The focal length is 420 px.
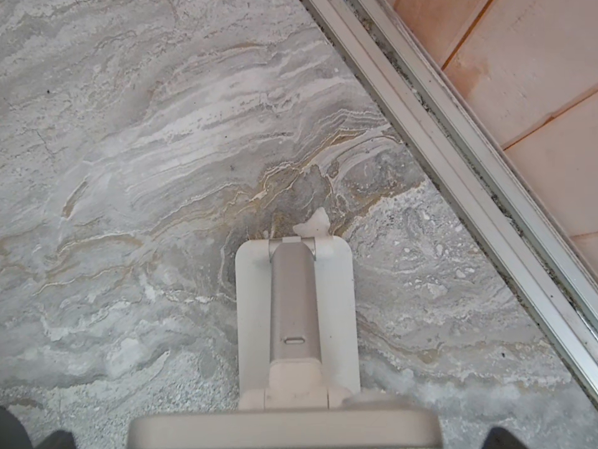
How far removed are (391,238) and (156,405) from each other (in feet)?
0.53

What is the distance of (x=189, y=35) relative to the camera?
0.25m

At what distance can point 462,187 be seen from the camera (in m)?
0.26

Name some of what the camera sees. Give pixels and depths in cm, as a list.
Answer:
- white phone stand (295, 320): 18.3 cm

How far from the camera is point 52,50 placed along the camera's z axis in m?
0.25

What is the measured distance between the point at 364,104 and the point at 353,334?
0.410 ft

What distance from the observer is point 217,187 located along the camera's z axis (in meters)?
0.25

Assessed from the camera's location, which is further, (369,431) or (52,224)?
(52,224)

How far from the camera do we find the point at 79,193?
0.25 meters

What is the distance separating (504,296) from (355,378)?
9.4 cm

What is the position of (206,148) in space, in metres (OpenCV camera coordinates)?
(-0.057, -0.043, 0.248)

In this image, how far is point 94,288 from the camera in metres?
0.24

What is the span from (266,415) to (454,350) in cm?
17.6

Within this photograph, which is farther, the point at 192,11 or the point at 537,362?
the point at 192,11

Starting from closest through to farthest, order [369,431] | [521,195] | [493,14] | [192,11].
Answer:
1. [369,431]
2. [493,14]
3. [192,11]
4. [521,195]

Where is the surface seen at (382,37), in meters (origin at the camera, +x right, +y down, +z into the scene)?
(0.060, -0.129, 0.307)

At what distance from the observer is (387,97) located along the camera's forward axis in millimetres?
259

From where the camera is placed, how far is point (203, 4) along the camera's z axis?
25.6 cm
